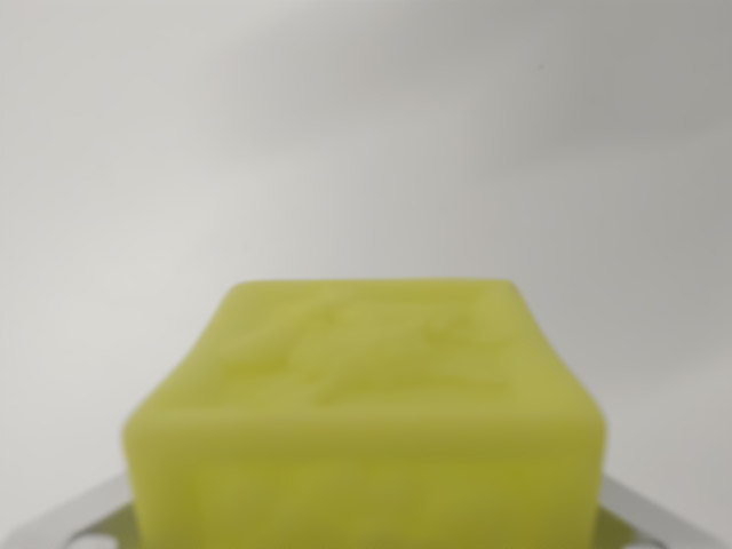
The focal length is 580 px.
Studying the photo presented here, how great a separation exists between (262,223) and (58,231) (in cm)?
8.8

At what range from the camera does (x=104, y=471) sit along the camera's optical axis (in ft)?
0.95

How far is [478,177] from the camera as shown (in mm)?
245

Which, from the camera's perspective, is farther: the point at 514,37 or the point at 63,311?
the point at 63,311

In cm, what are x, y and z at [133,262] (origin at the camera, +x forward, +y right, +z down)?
(25.6, -10.6, -0.6)

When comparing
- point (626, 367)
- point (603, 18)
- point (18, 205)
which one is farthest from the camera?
point (626, 367)

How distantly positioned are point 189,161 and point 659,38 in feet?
0.64

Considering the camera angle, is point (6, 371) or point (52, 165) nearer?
point (52, 165)

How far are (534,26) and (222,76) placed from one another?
0.12m

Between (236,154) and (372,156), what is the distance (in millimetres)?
57

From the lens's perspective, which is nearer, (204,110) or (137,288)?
(204,110)

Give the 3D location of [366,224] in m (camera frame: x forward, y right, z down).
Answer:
(0.251, -0.004, -0.022)

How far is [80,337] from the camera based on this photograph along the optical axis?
0.27 meters

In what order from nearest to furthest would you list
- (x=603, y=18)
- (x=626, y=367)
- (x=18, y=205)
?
1. (x=603, y=18)
2. (x=18, y=205)
3. (x=626, y=367)

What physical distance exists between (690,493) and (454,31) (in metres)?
0.25

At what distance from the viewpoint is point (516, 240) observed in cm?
25.4

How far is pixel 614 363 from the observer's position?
0.27 m

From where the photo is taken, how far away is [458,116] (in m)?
0.24

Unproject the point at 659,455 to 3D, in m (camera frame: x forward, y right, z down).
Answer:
(0.284, 0.138, 0.087)

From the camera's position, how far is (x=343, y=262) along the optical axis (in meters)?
0.26

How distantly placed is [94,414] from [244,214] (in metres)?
0.12

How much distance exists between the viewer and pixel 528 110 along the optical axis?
0.24m

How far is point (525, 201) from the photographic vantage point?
24.8 centimetres
